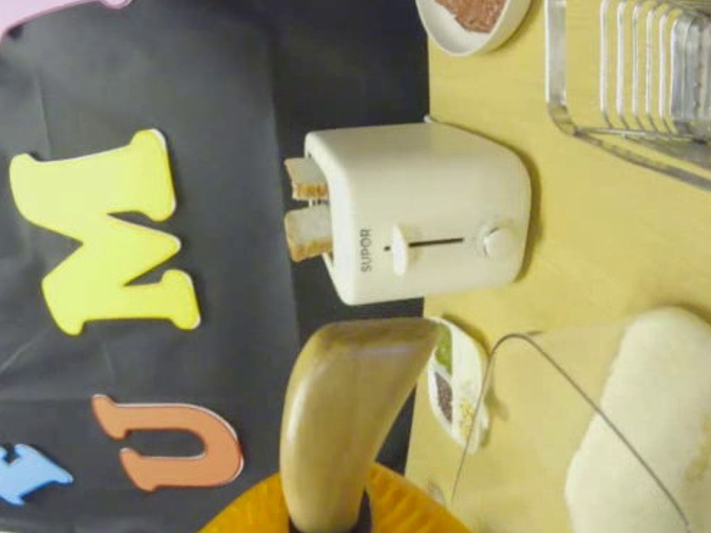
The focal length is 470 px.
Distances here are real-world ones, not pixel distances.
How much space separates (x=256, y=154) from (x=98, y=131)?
24.5 cm

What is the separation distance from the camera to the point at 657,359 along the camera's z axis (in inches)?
9.44

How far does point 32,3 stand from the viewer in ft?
1.44

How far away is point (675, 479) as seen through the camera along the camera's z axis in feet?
0.68

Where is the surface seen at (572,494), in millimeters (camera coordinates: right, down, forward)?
(208, 235, 347)

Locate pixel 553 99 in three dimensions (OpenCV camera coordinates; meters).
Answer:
(0.160, -0.149, 0.322)

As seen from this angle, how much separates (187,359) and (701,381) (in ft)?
2.46

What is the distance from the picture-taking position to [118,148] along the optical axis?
59.9 cm

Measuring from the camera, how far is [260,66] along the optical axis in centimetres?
57.5

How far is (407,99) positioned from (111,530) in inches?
49.37

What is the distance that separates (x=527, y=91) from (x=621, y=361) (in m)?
0.26

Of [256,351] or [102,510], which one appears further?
[102,510]

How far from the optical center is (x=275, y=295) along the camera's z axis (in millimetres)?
731

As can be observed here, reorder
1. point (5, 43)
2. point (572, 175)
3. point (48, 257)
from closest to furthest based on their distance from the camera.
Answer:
1. point (572, 175)
2. point (5, 43)
3. point (48, 257)

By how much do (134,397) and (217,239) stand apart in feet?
1.29

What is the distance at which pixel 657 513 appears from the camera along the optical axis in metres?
0.22

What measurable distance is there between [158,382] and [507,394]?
1.985 feet

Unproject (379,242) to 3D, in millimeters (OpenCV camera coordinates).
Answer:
(19, -21, 346)

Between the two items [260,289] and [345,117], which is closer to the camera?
[345,117]

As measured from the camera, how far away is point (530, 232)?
0.41 meters

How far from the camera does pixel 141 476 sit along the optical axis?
829 millimetres

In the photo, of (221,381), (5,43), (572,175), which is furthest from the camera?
(221,381)

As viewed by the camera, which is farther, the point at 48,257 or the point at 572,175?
the point at 48,257
